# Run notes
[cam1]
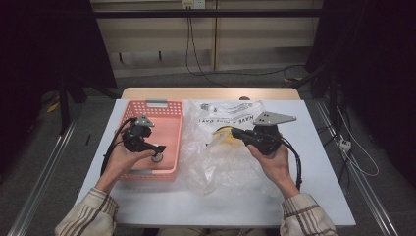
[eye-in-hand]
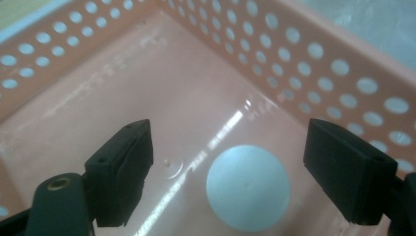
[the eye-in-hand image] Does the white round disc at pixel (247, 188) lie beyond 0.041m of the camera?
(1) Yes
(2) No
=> 1
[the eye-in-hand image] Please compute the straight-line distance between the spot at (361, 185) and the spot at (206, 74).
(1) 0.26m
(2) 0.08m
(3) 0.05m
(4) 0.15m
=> 4
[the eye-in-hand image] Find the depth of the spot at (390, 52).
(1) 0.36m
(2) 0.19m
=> 2
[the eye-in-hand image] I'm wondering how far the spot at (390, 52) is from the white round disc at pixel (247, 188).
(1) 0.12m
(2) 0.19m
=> 2
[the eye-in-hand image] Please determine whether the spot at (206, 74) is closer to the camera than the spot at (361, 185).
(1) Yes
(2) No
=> 2
